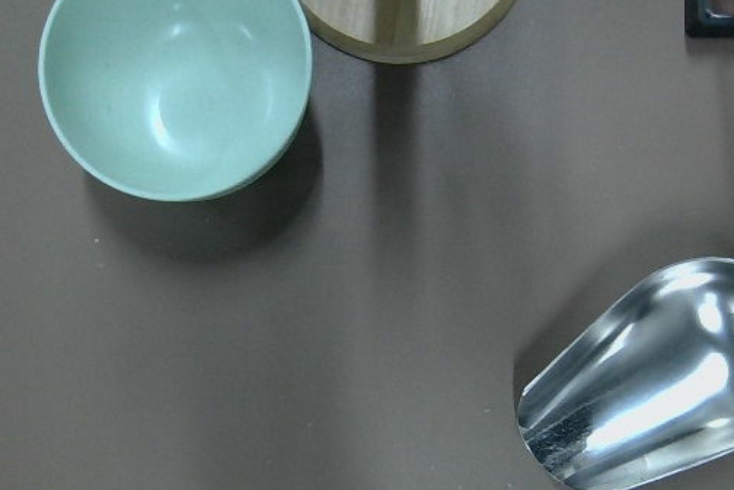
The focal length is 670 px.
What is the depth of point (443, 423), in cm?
37.3
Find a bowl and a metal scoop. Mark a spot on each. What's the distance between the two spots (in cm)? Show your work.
Bowl: pixel (175, 85), depth ~ 37.5 cm
Metal scoop: pixel (670, 375), depth ~ 34.7 cm
Difference in the image plane ~ 30.9 cm
Depth difference = 37.5 - 34.7 = 2.8 cm
Total distance = sqrt(difference in the image plane**2 + depth difference**2) = sqrt(30.9**2 + 2.8**2) = 31.0 cm
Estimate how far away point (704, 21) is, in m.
0.368
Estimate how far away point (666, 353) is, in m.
0.347
